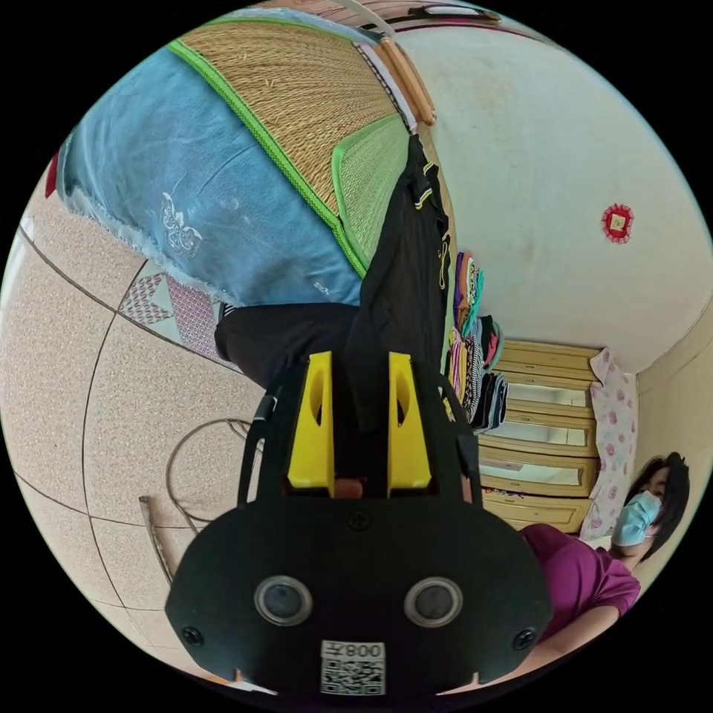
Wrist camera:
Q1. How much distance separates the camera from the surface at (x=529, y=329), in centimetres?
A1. Approximately 186.3 centimetres.

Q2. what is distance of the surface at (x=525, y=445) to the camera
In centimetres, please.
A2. About 169.1 centimetres from the camera.

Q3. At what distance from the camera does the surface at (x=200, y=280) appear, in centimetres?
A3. Depth: 33.3 centimetres.

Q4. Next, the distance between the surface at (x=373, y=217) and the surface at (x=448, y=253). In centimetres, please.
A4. Best guess: 81.9 centimetres.

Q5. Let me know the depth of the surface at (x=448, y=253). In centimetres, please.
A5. 91.4 centimetres.

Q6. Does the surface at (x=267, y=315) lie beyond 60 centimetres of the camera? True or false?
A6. False.

